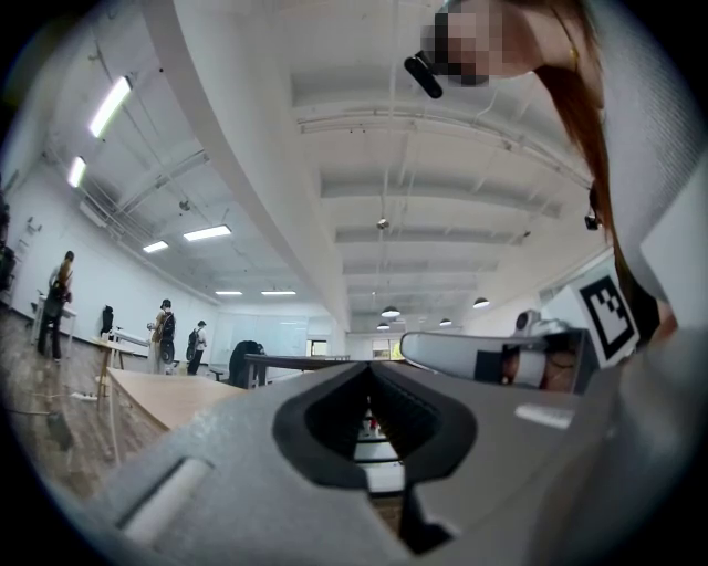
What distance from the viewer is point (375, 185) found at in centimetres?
243.4

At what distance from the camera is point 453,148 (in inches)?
69.66

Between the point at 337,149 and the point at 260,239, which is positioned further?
the point at 260,239

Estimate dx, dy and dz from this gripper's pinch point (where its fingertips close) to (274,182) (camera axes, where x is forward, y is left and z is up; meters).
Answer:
(1.140, 0.732, 0.912)

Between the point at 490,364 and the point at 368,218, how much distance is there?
3410mm

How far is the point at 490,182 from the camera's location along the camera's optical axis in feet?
7.166

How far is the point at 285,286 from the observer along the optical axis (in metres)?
5.198

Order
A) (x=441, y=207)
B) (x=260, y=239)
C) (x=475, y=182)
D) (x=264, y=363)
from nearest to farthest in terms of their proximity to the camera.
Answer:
(x=264, y=363), (x=475, y=182), (x=441, y=207), (x=260, y=239)

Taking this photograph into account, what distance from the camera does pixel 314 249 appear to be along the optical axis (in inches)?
97.04

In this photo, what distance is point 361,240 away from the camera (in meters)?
3.642

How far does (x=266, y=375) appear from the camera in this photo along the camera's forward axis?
1064mm

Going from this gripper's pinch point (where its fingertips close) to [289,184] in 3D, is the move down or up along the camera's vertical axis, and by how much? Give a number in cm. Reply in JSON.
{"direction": "up", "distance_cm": 105.5}

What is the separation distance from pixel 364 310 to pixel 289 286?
8.875ft

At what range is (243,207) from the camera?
113.0cm

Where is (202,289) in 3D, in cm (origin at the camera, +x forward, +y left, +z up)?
(429.1, 504.2, -26.8)

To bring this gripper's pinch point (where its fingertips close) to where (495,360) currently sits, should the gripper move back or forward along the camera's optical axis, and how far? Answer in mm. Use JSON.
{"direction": "back", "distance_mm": 28}

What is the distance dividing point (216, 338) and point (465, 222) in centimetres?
782.8

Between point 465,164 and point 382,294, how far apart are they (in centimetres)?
434.3

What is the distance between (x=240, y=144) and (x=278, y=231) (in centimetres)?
79.9

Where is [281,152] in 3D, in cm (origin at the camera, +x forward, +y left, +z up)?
(125.4, 71.4, 121.1)

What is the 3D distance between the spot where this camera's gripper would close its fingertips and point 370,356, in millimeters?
5891

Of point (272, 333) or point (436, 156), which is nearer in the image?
point (436, 156)

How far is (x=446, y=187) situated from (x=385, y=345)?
16.328ft

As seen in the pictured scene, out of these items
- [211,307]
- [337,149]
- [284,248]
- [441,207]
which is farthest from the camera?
[211,307]

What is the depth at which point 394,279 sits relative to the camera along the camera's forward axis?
5.205 m

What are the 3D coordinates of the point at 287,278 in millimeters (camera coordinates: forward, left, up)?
(5095, 2259, 92)

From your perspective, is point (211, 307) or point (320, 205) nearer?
point (320, 205)
